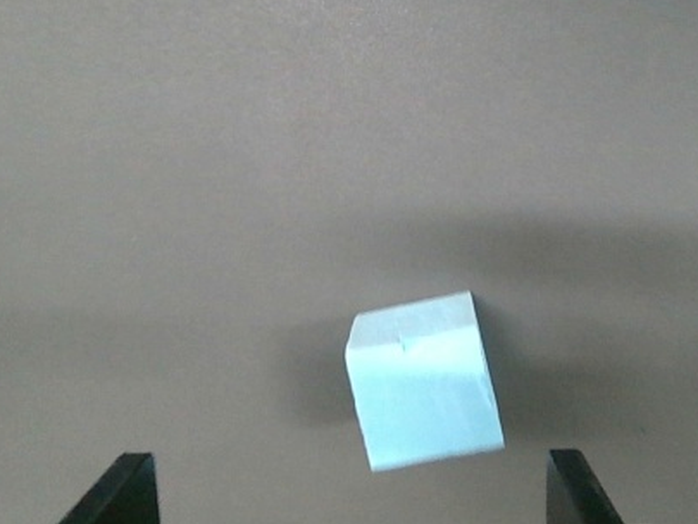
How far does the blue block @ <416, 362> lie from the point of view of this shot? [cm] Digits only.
29
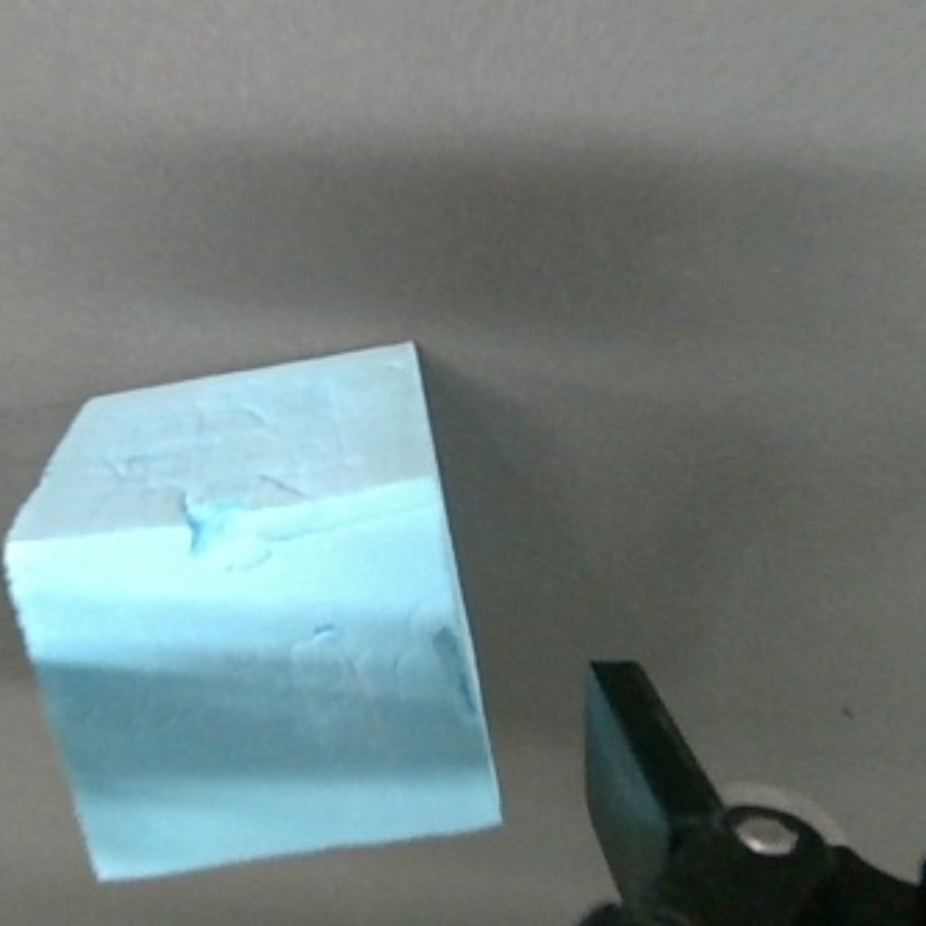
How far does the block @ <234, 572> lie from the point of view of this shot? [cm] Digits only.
14
